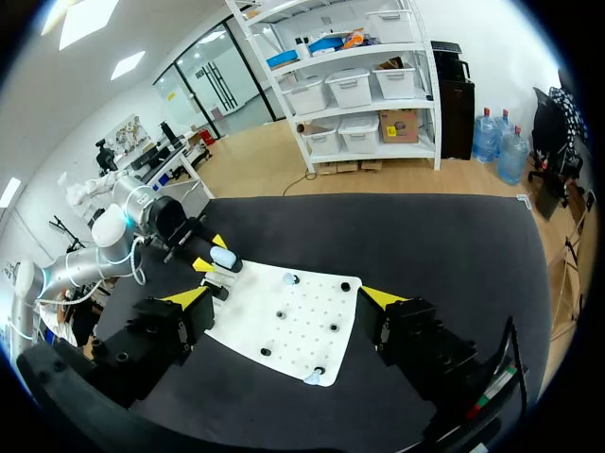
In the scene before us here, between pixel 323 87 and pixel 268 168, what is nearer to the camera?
pixel 323 87

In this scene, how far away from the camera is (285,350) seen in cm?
22.9

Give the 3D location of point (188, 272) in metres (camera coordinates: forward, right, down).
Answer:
(0.418, -0.240, 0.123)

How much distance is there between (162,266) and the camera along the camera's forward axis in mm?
476

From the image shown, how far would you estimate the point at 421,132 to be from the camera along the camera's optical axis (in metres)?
1.408

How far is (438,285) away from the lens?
0.209 m

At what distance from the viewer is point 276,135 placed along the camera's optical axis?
2.923 m

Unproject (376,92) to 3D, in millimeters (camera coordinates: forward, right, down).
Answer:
(1208, 665, -985)

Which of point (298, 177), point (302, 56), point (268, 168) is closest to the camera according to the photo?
point (302, 56)

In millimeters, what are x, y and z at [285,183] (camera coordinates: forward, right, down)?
(1918, -52, -356)

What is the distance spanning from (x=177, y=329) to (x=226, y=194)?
2.332m

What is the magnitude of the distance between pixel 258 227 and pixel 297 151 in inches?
80.20

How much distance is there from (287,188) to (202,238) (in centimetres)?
151.7

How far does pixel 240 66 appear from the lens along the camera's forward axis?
2.776m

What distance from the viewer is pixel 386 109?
47.97 inches

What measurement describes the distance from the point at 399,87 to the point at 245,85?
3131 mm

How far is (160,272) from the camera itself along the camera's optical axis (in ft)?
1.517

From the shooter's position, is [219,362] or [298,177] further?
[298,177]

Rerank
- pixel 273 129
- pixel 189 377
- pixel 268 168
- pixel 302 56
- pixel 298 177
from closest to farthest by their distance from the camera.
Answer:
pixel 189 377
pixel 302 56
pixel 298 177
pixel 268 168
pixel 273 129

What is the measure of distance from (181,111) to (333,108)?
4.492m

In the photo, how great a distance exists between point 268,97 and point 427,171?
3081 millimetres

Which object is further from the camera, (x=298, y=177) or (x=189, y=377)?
(x=298, y=177)

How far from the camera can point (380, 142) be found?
4.883 feet
